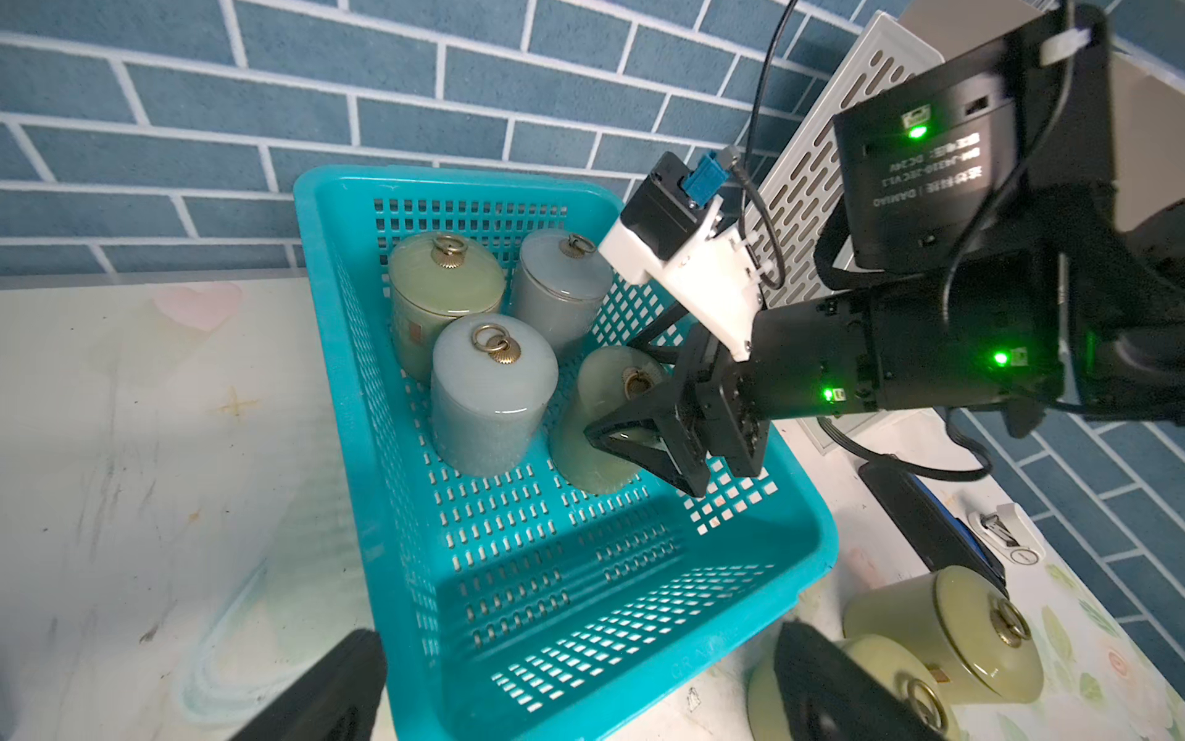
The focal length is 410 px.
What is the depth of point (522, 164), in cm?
40.2
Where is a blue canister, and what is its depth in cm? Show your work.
Pixel: (495, 372)
Opposite edges: (489, 475), (498, 314)
Size in pixels = sqrt((498 - 489)^2 + (475 - 314)^2) = 161 px
True size: about 11.1 cm
Depth = focal length * true size / size in pixels = 410 * 11.1 / 161 = 28.3 cm
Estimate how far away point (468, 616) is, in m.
0.27
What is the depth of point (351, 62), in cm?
28.8
